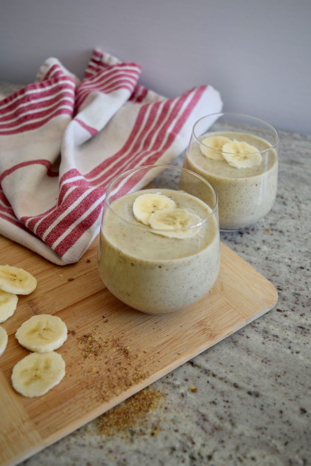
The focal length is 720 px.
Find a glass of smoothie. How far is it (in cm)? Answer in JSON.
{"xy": [159, 238], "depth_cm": 47.0}
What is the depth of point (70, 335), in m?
0.49
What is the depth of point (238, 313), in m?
0.51
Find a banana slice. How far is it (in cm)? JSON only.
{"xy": [38, 373], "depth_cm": 45.9}
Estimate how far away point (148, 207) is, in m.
0.50
